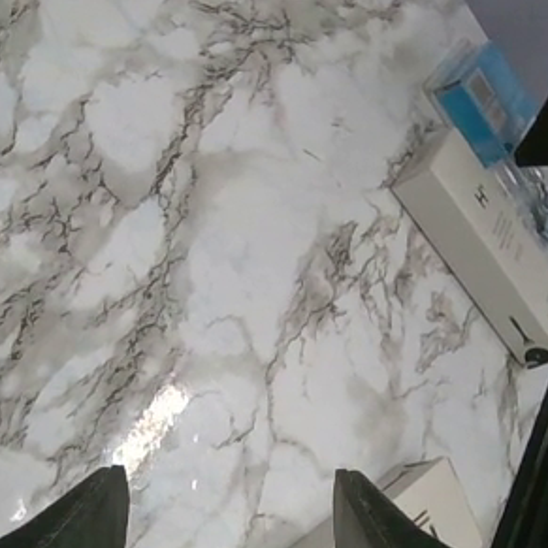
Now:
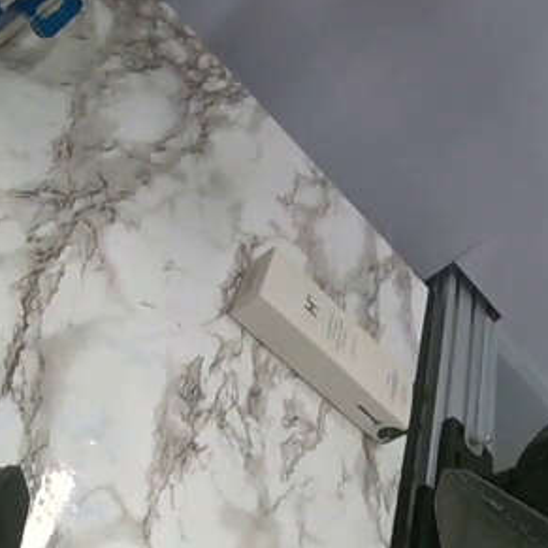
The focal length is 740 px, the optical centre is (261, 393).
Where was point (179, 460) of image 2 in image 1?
[315, 317]
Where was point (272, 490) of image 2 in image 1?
[404, 378]
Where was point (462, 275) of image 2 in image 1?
out of view
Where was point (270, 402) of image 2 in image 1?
[418, 289]
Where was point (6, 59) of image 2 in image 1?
out of view
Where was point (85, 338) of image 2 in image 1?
[241, 166]
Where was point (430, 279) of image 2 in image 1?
out of view
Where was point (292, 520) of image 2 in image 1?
[420, 415]
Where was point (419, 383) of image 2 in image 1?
out of view
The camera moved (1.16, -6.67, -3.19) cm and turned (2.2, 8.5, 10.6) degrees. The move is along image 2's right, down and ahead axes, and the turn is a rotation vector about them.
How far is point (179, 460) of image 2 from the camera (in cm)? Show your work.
Same point in image 1: (315, 317)
Lens distortion: small
Without the rotation = (315, 317) rotated by (-2.2, -8.5, -10.6) degrees = (193, 347)
Parallax in y = 347 - 460 = -113 px
Pixels from centre = 347 - 393 = -46 px
Depth = (focal length * move down - pixels from centre * move ahead) / parallax = (740 * (-6.67) - (-46) * (-3.19)) / (-113) = (-4935.8 - 146.74) / (-113) = -5082.54 / (-113) = 45.0 cm
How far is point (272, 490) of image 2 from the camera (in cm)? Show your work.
Same point in image 1: (404, 378)
Lens distortion: small
Without the rotation = (404, 378) rotated by (-2.2, -8.5, -10.6) degrees = (291, 391)
Parallax in y = 391 - 490 = -99 px
Pixels from centre = 391 - 393 = -2 px
Depth = (focal length * move down - pixels from centre * move ahead) / parallax = (740 * (-6.67) - (-2) * (-3.19)) / (-99) = (-4935.8 - 6.38) / (-99) = -4942.18 / (-99) = 49.9 cm
